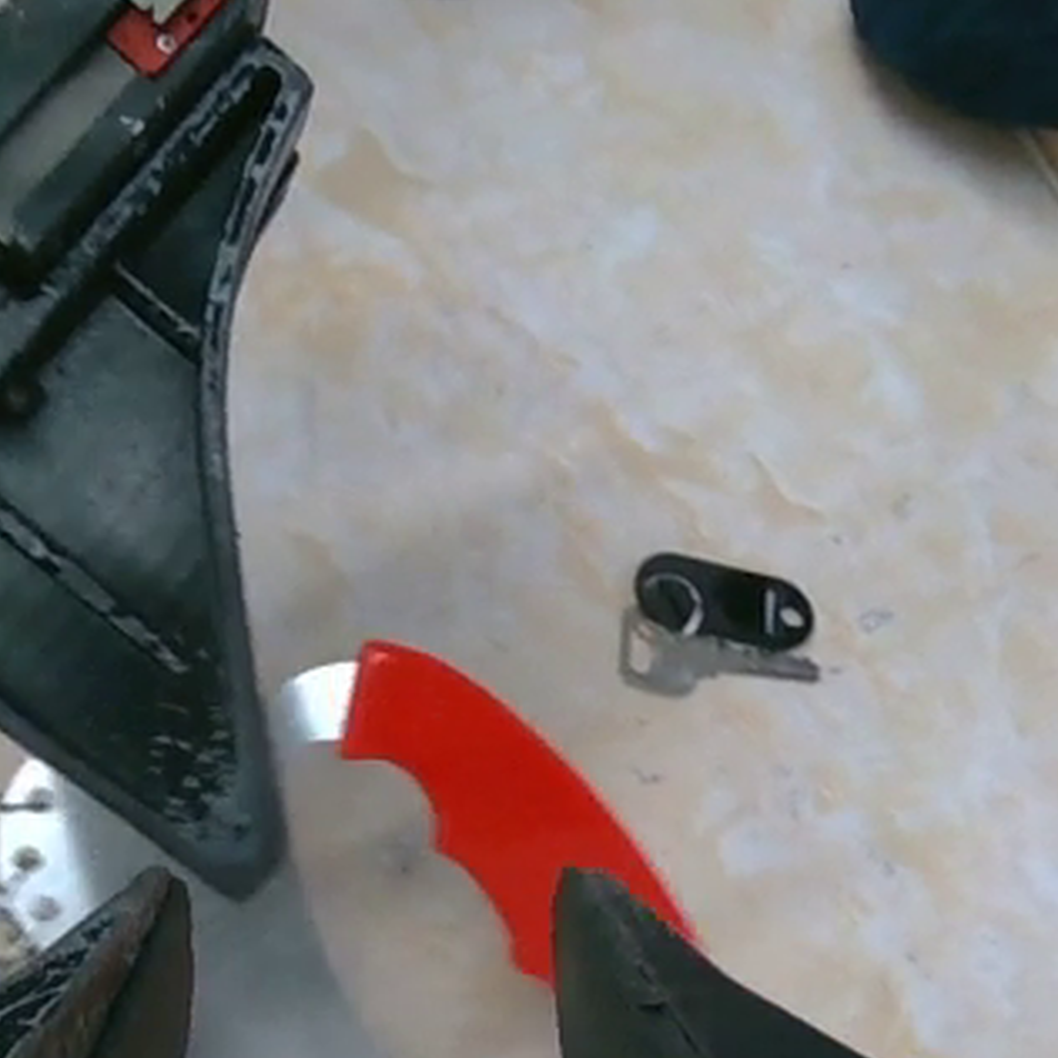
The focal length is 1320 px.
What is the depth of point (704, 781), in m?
0.32
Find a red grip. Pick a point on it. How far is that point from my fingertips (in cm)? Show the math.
Where the fingertips would meet: pixel (382, 895), depth ≈ 14.9 cm
Red grip: pixel (523, 821), depth ≈ 21.9 cm
Forward = object depth − fingertip depth = 21.9 − 14.9 = 7.0 cm
Right of the fingertips ≈ 2.2 cm
Down from the fingertips ≈ -0.3 cm
Total distance = √(forward² + right² + down²) = √(7.0² + 2.2² + (-0.3)²) = 7.3 cm
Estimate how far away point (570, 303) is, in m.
0.37
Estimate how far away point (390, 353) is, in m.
0.36
